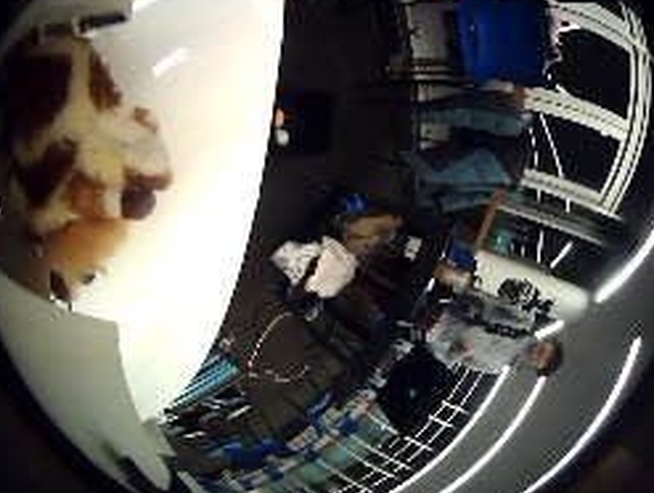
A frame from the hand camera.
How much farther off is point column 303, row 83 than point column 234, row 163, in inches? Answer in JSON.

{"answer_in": 25.2}

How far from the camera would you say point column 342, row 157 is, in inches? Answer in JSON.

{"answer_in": 48.7}

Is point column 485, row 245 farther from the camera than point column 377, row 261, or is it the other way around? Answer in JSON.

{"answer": "point column 485, row 245"}

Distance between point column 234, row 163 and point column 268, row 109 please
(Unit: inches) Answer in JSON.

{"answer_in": 2.2}

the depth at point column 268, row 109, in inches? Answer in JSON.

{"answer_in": 5.5}

